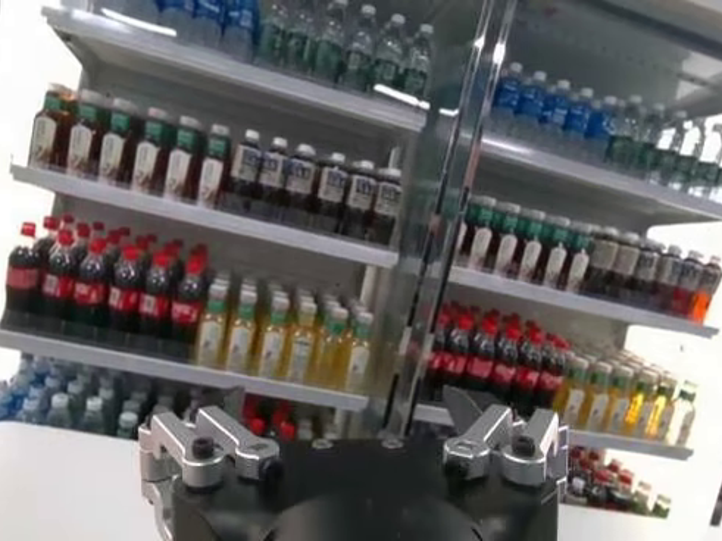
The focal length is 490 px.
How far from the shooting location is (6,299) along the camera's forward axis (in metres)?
0.984

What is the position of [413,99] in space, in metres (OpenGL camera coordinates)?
(0.129, 0.427, -1.234)

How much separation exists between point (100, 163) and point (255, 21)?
0.489 metres

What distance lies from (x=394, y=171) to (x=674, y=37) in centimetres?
84.1

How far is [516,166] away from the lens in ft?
4.663

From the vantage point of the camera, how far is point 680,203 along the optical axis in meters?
1.410

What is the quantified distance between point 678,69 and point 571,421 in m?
1.107

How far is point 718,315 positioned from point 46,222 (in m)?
2.460

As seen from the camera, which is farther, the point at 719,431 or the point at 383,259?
the point at 719,431

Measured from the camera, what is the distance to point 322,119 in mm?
1306

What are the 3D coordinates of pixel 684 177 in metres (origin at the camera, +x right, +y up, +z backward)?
(0.909, 0.263, -1.454)

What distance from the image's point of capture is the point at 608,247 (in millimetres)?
1373

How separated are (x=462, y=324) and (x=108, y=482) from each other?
0.956 meters

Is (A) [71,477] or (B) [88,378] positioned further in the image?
(B) [88,378]

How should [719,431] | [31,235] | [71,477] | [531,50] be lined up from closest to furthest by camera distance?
[71,477], [31,235], [531,50], [719,431]

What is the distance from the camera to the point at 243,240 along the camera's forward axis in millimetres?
1375

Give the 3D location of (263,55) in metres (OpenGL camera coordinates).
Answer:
(-0.233, 0.511, -1.141)

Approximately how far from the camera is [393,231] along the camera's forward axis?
3.993 ft

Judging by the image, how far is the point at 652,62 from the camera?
1554 millimetres

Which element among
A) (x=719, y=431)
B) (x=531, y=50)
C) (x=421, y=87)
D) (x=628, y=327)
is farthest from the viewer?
(x=719, y=431)

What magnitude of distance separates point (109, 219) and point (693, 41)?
5.419 feet

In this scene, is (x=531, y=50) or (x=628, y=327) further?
(x=628, y=327)

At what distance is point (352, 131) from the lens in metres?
1.339
